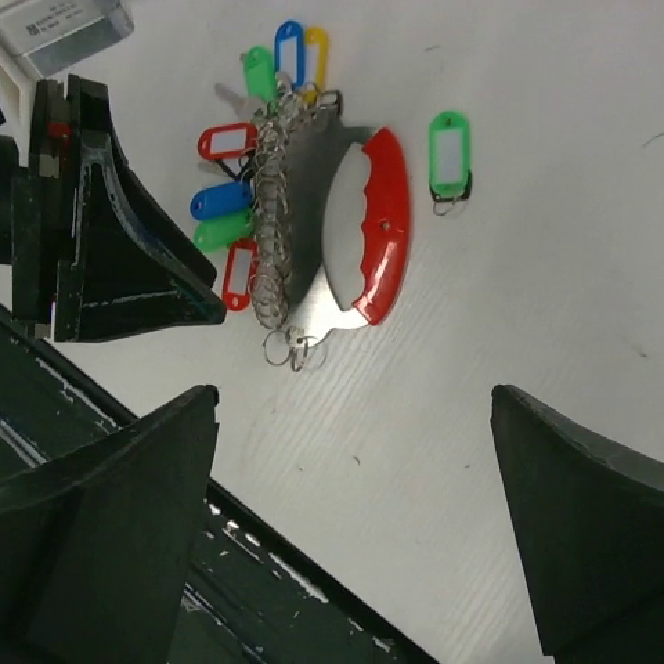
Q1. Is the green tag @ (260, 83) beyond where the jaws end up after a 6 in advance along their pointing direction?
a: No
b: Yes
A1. b

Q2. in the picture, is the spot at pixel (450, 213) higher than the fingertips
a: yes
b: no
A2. a

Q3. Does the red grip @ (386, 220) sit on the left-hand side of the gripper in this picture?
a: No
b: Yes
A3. a

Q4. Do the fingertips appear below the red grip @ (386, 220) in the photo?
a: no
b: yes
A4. b

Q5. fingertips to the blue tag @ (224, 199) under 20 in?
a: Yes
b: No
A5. a

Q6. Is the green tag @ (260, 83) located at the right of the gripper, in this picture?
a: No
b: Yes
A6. a

